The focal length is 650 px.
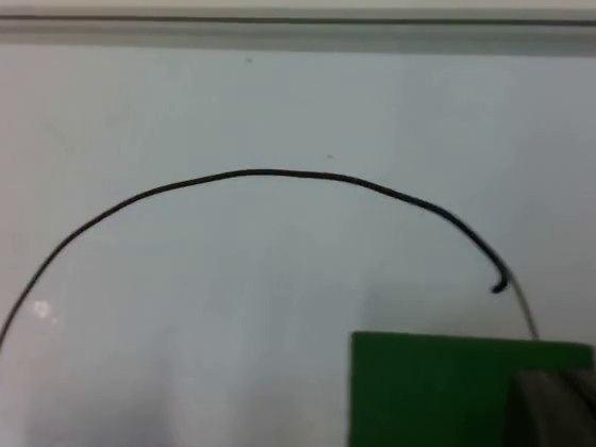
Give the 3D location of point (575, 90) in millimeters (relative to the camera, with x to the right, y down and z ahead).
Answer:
(86, -41, 204)

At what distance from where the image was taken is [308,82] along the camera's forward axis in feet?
0.746

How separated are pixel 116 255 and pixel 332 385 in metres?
0.087

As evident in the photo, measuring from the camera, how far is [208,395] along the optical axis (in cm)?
19.8

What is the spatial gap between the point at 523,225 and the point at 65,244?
0.500 ft

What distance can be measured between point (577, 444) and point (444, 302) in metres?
0.103

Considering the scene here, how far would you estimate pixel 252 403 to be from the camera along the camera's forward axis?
194 millimetres

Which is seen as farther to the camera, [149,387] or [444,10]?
[444,10]

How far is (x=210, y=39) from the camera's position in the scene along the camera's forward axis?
0.797ft

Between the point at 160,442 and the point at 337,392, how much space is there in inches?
2.23

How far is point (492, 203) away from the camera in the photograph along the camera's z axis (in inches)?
7.79

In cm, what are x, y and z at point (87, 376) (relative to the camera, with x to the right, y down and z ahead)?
(-6.8, 4.9, 21.0)

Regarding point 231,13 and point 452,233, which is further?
point 231,13

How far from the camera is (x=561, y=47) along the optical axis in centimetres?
21.0

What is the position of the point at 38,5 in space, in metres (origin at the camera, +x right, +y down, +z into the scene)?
(-0.106, -0.089, 0.272)

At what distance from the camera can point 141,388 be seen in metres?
0.204

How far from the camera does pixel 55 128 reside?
247 millimetres

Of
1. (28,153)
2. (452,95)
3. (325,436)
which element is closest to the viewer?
(325,436)

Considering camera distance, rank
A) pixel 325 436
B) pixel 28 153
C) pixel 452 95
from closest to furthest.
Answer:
pixel 325 436 < pixel 452 95 < pixel 28 153

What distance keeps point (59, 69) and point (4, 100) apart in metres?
0.025

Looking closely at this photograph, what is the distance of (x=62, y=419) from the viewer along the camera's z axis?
207 millimetres

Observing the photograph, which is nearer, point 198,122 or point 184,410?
point 184,410

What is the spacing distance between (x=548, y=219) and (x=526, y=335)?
0.036 meters
